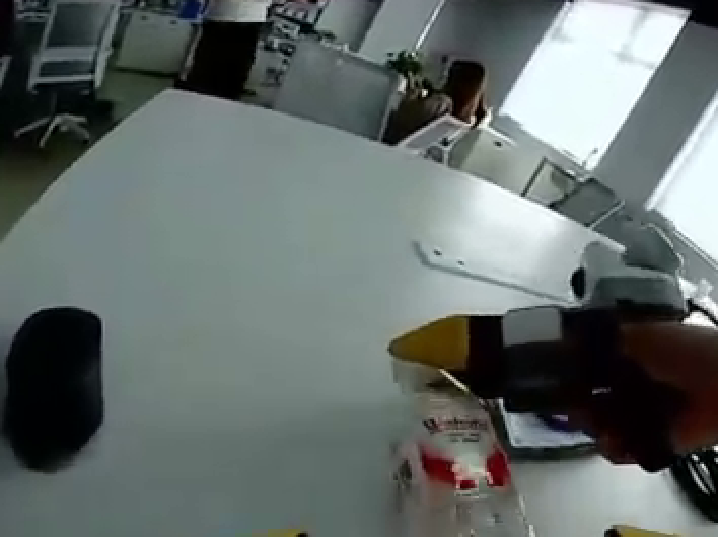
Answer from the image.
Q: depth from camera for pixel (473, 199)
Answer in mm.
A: 897
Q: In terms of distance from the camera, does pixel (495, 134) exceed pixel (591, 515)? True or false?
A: true
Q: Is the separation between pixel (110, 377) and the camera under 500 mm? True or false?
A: true
